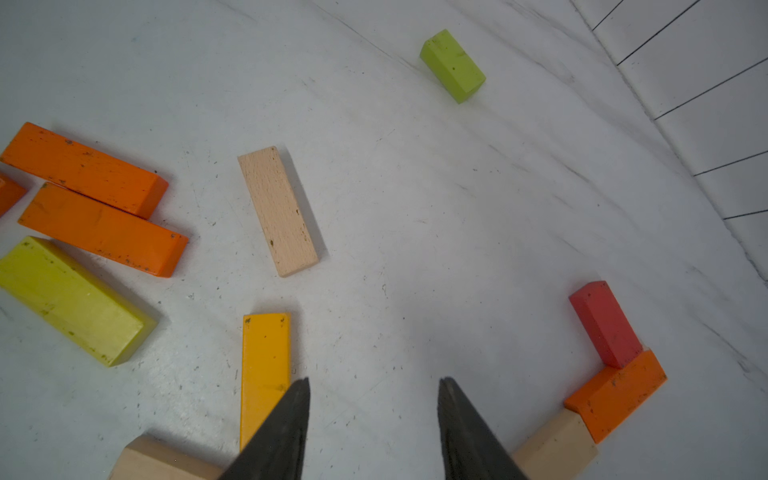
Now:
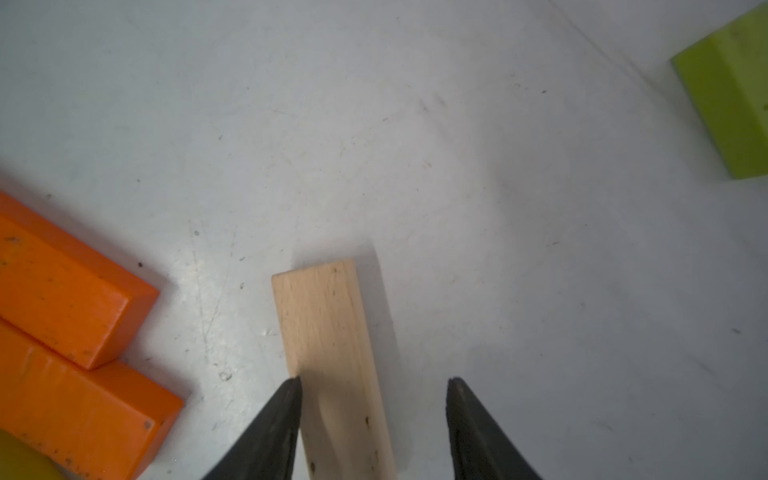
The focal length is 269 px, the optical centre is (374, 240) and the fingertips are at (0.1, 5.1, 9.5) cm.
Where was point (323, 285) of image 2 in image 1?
[267, 155]
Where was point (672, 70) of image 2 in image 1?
[421, 59]
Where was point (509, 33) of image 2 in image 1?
[341, 48]
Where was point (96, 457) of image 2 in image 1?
[143, 256]
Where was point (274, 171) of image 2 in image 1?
[228, 118]
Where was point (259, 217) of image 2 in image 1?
[222, 141]
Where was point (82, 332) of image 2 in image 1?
[130, 195]
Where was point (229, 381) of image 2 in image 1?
[215, 226]
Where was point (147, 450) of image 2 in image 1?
[173, 251]
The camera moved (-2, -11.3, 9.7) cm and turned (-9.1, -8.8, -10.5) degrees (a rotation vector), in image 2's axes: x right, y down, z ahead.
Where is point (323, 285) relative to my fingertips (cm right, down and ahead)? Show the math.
Match in image 1: (267, 155)
Lens distortion: small, but non-square pixels can throw off triangulation
Depth by eye ~ 9.9 cm
Right of the camera ~ -1.9 cm
Down from the camera ~ 1.5 cm
Offset = (right, down, depth) - fingertips = (-1.9, 1.5, 9.9) - (0.1, 5.1, 9.5) = (-2.0, -3.6, 0.4) cm
Is that point where the fingertips would close? no
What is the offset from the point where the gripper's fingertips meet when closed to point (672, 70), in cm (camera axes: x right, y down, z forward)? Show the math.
Match in image 1: (421, 59)
Lens distortion: small
Without the rotation = (421, 59) rotated by (9.1, 8.8, 10.5) degrees = (518, -5)
Parallax in x = 518 - 672 = -154 px
Pixels from centre = 518 - 374 = 144 px
Depth = (focal length * move right - pixels from centre * move ahead) / parallax = (269 * (-2) - 144 * 9.7) / (-154) = (-538 - 1396.8) / (-154) = -1934.8 / (-154) = 12.6 cm
Right of the camera ~ 14.0 cm
Down from the camera ~ -7.4 cm
Offset = (right, down, depth) - fingertips = (14.0, -7.4, 12.6) - (0.1, 5.1, 9.5) = (13.9, -12.5, 3.1) cm
Is that point where the fingertips would close? no
